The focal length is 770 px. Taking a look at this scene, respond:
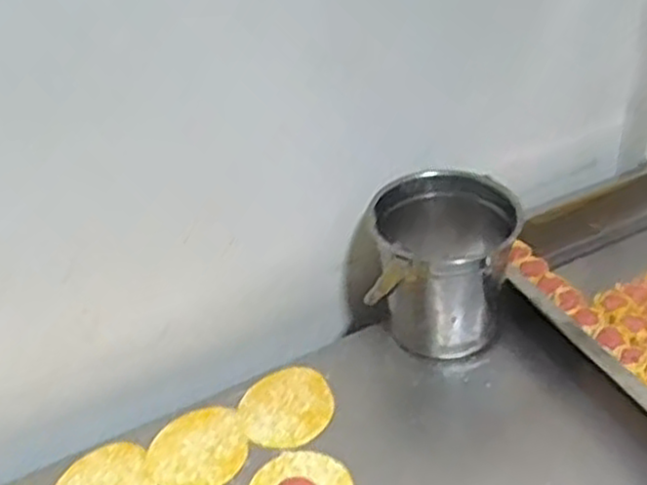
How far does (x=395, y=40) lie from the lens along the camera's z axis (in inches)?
32.26

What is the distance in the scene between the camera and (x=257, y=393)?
700 millimetres

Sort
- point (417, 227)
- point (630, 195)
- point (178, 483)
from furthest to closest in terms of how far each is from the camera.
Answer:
point (630, 195), point (417, 227), point (178, 483)

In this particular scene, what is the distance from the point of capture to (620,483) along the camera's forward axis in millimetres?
594

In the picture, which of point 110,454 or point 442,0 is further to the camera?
point 442,0

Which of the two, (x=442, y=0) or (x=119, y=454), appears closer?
(x=119, y=454)

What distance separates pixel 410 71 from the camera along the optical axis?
835mm

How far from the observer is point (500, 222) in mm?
703

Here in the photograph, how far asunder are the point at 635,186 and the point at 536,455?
0.356m

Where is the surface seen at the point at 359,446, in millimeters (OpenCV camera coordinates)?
(31, 173, 649)

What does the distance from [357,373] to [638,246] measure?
1.245 ft

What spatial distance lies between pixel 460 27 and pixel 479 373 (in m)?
0.357

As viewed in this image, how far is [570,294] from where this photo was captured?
28.19 inches

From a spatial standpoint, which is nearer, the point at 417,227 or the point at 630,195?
the point at 417,227

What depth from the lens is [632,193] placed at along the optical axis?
0.831m

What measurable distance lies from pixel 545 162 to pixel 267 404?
0.405 meters

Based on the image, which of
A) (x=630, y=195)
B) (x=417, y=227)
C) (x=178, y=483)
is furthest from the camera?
(x=630, y=195)

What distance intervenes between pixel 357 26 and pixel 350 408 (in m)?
0.398

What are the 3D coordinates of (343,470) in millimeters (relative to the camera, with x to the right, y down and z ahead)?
(16, 187, 629)

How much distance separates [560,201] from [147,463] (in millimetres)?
516

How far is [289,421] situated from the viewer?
672mm

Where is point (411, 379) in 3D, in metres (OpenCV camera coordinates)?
(0.082, 0.127, 0.711)

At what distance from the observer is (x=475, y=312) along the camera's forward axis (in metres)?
0.676
